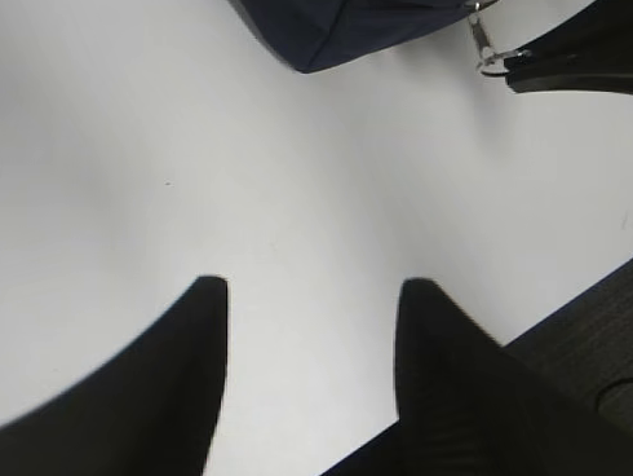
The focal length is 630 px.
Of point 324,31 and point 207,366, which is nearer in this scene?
point 207,366

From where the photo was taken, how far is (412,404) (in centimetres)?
11.0

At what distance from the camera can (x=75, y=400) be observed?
2.97 inches

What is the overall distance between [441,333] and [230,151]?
260mm

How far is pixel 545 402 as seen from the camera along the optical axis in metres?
0.080

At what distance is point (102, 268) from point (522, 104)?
0.258 meters

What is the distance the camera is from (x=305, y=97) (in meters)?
0.352

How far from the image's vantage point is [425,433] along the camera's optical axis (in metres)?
0.103

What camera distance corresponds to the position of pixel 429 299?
0.109 m

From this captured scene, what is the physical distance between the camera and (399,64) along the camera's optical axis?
1.197 feet

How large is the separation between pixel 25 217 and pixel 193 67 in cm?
11.5

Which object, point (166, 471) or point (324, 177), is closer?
point (166, 471)

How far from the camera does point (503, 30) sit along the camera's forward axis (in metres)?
0.380

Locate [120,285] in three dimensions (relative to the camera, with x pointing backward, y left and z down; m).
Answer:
(-0.327, 0.100, 0.024)

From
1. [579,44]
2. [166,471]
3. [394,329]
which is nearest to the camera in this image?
[166,471]

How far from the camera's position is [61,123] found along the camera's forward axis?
0.323 metres

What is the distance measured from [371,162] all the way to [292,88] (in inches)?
2.40

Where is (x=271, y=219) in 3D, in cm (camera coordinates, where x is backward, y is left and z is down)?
(-34.5, 2.4, -1.0)

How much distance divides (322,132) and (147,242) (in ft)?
0.367

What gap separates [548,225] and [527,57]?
131mm

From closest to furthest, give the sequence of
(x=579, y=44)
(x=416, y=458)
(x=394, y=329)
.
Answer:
(x=416, y=458) < (x=579, y=44) < (x=394, y=329)

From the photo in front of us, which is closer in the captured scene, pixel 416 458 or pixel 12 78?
pixel 416 458

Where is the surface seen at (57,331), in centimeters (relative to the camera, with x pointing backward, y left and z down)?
(-32.0, 12.8, 4.6)
